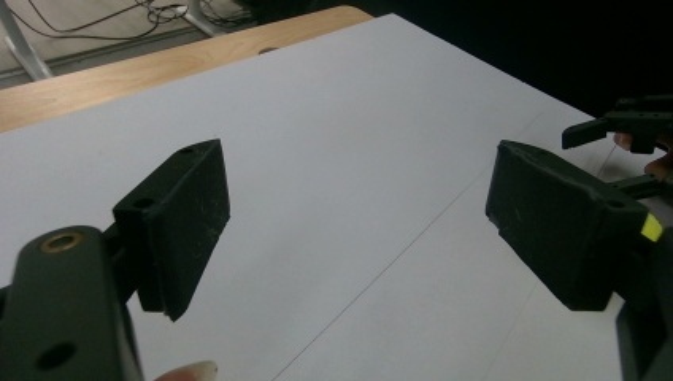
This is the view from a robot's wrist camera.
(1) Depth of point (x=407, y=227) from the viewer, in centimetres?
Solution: It's roughly 29.1cm from the lens.
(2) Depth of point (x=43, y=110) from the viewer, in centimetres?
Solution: It's roughly 34.5cm from the lens.
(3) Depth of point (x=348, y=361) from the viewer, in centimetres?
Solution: It's roughly 21.3cm from the lens.
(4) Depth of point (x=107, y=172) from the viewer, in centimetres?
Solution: It's roughly 28.0cm from the lens.
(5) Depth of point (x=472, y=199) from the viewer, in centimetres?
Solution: It's roughly 32.7cm from the lens.
